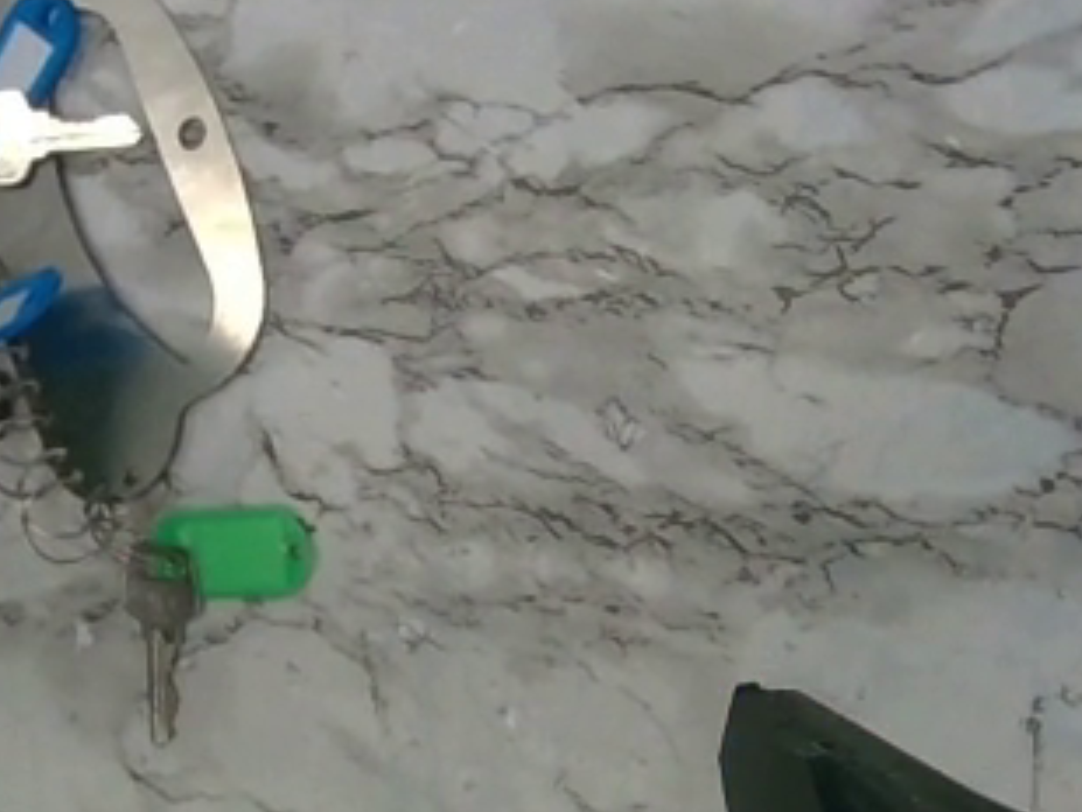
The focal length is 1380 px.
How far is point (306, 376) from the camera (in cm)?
33.1
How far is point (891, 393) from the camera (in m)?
0.26
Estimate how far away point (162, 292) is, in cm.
35.3
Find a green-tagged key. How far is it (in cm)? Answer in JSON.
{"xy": [253, 551], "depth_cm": 33.7}
